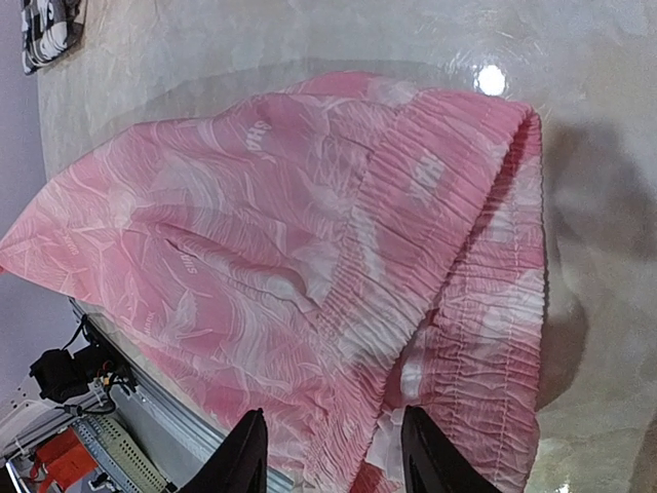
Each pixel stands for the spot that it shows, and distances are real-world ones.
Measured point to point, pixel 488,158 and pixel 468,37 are 5.9 centimetres apart.
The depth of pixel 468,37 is 11.6 centimetres.
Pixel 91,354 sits 50.7 centimetres from the camera.
